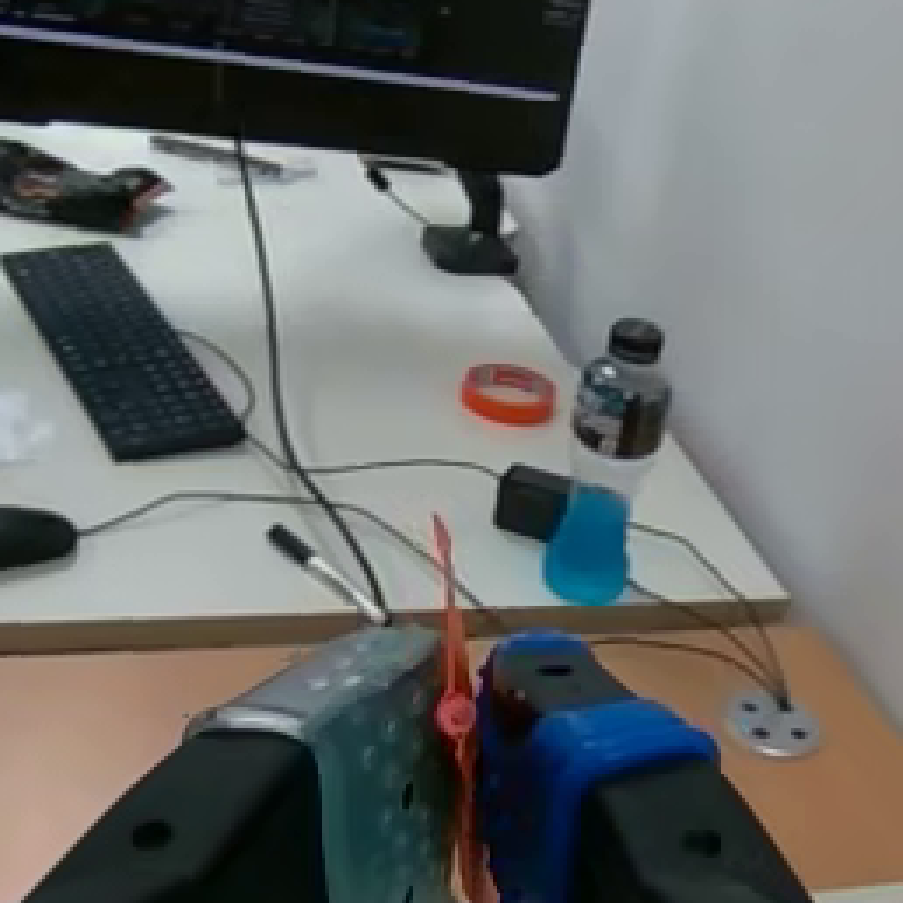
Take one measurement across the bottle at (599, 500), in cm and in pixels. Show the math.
Actual size: about 22.8 cm
Edges: (574, 601), (644, 323)
Apparent size = sqrt((644 - 574)^2 + (601 - 323)^2) = 287 px
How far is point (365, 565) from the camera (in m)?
1.06
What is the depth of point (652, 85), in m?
1.35
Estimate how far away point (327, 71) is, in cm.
126.8
